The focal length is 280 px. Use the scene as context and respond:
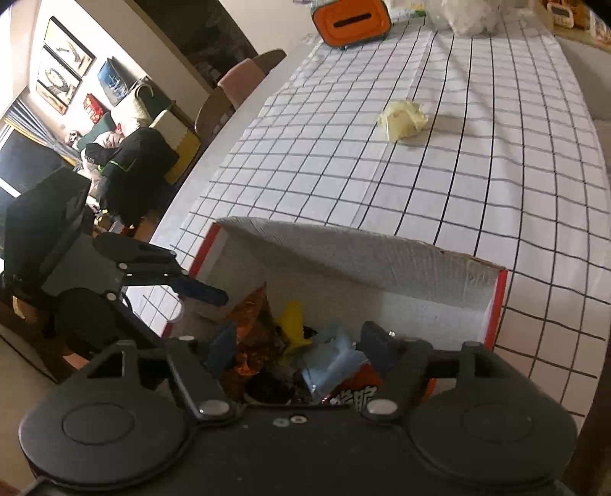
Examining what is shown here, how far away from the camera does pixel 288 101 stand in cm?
56.8

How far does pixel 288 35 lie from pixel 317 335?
1.295 metres

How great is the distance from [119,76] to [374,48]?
2.074 meters

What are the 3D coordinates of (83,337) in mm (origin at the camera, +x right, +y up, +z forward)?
(-133, -47, 132)

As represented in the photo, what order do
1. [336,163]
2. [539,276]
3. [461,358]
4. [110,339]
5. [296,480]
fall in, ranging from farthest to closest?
[336,163], [539,276], [110,339], [461,358], [296,480]

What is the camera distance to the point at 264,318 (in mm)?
275

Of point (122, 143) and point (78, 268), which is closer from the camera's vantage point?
point (78, 268)

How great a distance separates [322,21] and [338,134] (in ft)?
1.265

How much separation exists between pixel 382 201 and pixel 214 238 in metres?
0.208

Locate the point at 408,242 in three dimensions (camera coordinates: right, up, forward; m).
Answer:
(0.074, 0.012, 0.184)

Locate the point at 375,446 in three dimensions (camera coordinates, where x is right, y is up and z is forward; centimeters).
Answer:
(1.4, -3.6, 4.5)

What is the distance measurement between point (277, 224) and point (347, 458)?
0.725 feet

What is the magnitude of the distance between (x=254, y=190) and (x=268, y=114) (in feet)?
0.778

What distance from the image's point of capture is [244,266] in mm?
328

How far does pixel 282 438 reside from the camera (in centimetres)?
4.9

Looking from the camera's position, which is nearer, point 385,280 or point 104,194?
point 385,280

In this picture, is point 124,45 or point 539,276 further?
point 124,45

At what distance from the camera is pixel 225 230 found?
309mm

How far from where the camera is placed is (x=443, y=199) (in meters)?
0.303

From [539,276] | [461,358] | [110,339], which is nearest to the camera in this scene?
[461,358]

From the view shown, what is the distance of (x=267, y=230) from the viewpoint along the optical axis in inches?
10.69

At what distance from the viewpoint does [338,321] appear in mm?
297

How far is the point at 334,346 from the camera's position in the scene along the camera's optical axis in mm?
242
